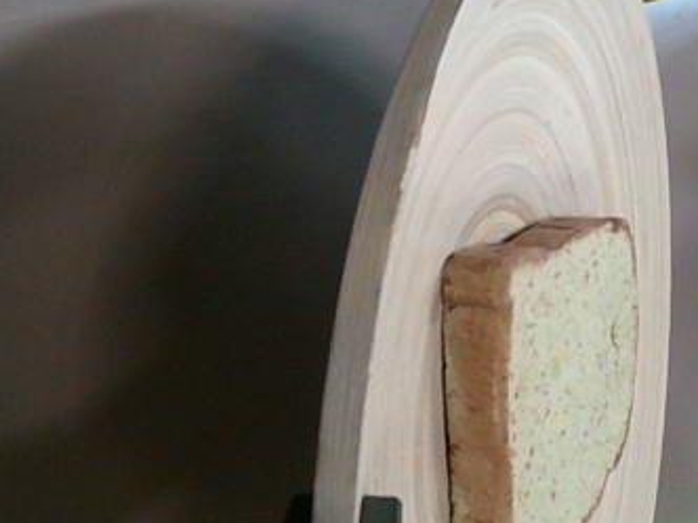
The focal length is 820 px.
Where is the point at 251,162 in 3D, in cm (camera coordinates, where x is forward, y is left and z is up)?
(25.5, 3.0, 3.1)

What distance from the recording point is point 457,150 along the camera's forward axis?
0.200 meters

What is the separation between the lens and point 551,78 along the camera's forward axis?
0.240 metres

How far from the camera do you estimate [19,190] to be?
196 millimetres

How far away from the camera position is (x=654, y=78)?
29.3 cm

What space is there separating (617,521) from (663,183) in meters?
0.134

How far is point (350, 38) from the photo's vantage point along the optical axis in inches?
11.62

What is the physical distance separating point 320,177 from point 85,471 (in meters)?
0.124

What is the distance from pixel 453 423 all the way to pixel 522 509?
0.032 metres

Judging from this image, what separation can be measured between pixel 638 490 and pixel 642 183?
0.124m

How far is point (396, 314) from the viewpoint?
180 millimetres

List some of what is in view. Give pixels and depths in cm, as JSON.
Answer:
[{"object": "bread", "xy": [566, 364], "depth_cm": 22.9}, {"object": "plate", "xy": [545, 133], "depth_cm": 24.5}]

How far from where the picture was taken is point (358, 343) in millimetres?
135

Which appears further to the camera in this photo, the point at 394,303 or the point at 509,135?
the point at 509,135

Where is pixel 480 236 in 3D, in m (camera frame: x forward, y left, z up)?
(0.217, -0.035, 0.007)

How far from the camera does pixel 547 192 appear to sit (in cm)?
25.1

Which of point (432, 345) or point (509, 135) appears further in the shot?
point (509, 135)

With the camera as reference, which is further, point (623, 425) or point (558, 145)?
point (623, 425)
